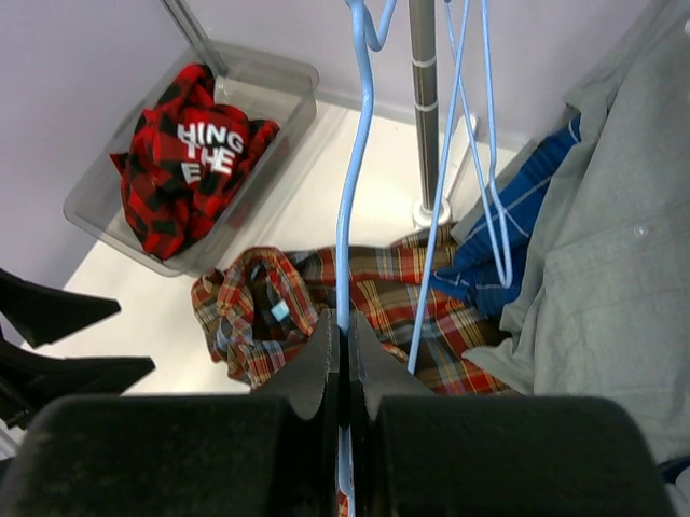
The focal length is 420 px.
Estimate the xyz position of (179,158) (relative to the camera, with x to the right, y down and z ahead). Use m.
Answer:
(-0.246, -0.151, 0.607)

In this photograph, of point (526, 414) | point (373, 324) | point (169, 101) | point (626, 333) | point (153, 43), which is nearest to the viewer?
point (526, 414)

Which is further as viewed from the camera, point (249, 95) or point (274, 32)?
point (249, 95)

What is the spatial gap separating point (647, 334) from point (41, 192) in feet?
2.835

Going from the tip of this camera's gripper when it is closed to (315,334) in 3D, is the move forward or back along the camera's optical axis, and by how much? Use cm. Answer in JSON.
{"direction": "back", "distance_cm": 3.0}

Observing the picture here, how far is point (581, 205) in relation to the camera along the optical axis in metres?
0.405

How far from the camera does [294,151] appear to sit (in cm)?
75.3

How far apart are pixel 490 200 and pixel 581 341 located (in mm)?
274

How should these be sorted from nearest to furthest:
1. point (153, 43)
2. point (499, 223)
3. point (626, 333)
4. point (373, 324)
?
point (626, 333) < point (499, 223) < point (373, 324) < point (153, 43)

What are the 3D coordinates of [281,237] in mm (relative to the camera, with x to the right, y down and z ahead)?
(-110, -42, 693)

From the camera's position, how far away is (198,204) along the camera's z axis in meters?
0.635

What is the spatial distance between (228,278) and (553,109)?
1.657ft

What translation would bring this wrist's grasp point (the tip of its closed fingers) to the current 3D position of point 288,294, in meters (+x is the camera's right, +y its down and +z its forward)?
(-0.079, 0.023, 0.414)

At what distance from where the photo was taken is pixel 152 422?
33 mm

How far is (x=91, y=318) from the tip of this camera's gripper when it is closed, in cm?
34.4

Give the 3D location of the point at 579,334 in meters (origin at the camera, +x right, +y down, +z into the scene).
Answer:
(0.225, 0.070, 0.410)

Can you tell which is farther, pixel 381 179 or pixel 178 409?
pixel 381 179

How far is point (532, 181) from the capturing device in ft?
1.664

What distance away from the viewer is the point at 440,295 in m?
0.555

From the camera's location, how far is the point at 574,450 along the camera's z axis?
0.102ft

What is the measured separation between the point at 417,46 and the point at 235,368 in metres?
0.442

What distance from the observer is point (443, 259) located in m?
0.557

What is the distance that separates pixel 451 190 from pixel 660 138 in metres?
0.314

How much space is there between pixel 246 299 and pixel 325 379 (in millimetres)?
484

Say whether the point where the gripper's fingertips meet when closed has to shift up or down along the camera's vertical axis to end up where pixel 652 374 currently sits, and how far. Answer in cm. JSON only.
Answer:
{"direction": "down", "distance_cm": 7.8}

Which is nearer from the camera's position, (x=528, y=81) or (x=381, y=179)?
(x=528, y=81)

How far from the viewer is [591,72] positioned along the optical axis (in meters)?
0.440
